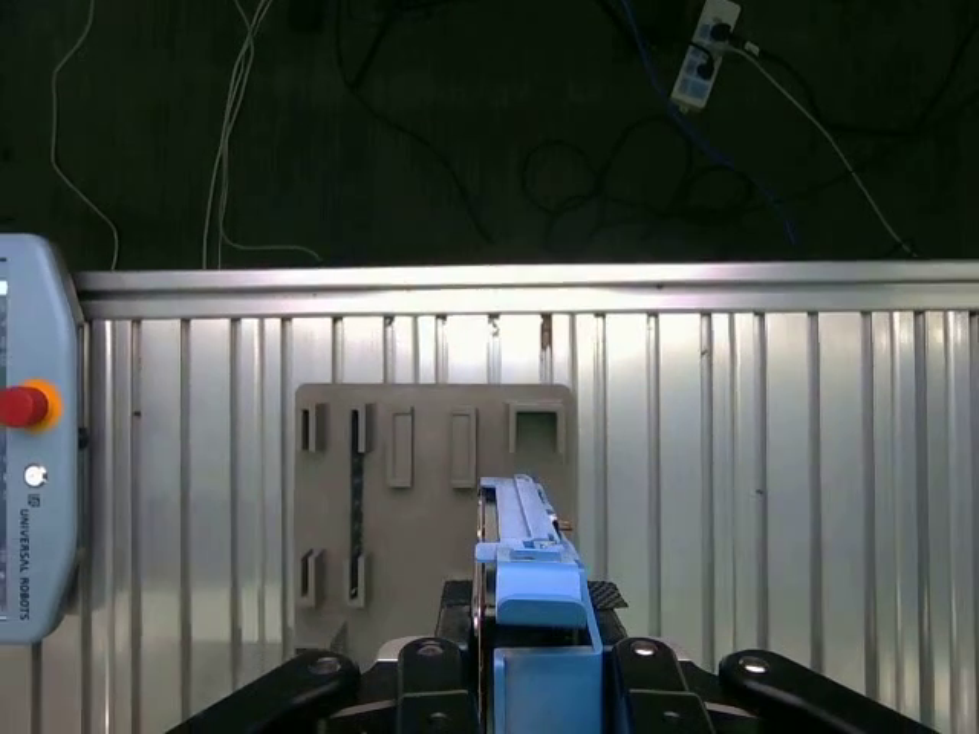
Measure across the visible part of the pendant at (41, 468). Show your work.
Real size ≈ 29.0 cm
Endpoints: (41, 239), (41, 641)
Size in pixels = 641 − 239 = 402 px
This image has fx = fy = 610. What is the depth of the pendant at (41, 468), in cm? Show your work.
Distance from the camera = focal length × real size / size in pixels = 610 × 29.0 / 402 = 44.0 cm
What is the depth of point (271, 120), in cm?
132.9
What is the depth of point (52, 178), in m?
1.354
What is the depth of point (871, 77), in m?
1.275
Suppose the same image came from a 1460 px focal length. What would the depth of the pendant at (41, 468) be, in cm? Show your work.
Distance from the camera = focal length × real size / size in pixels = 1460 × 29.0 / 402 = 105.3 cm
